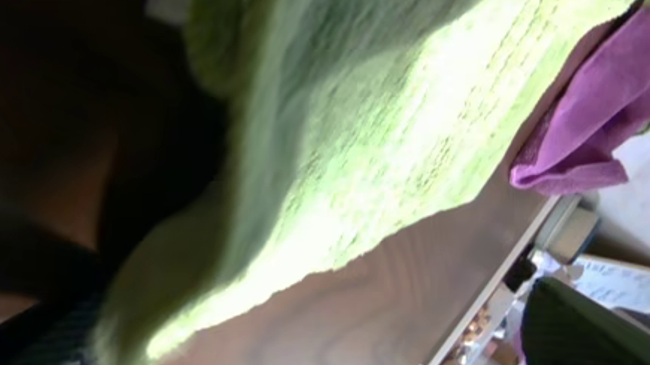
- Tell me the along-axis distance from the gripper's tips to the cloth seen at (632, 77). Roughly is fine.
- 12in
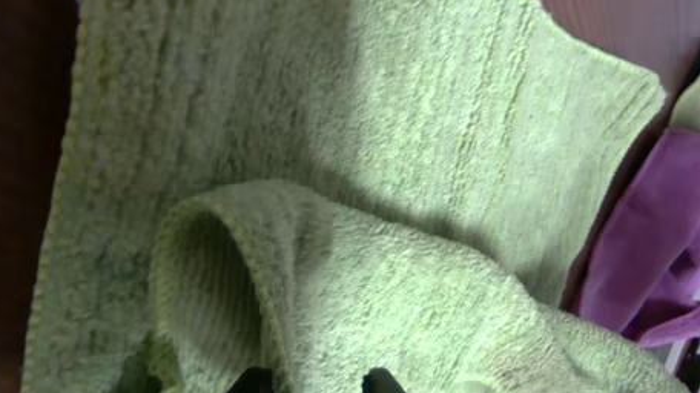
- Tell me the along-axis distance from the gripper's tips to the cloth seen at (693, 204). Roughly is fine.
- 9in
